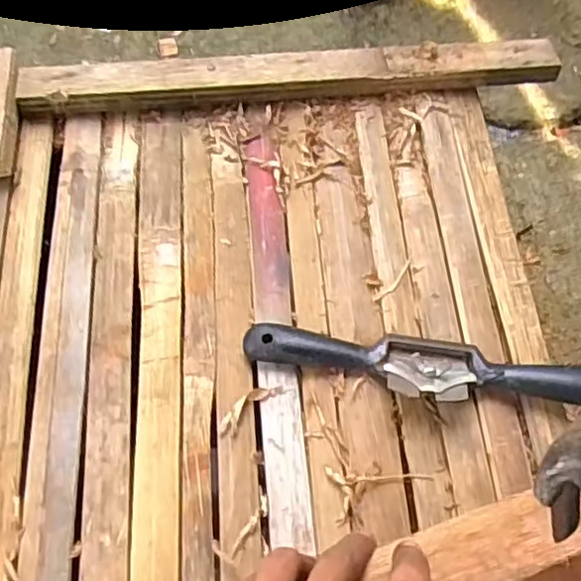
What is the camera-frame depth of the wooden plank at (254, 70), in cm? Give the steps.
Edges: (13, 91), (559, 60)
True size across the view: about 37.0 cm
Size in the image = sqrt((559 - 13)^2 + (91 - 60)^2) = 547 px
Focal length: about 680 px
Depth = focal length * true size / size in the image = 680 * 37.0 / 547 = 46.0 cm
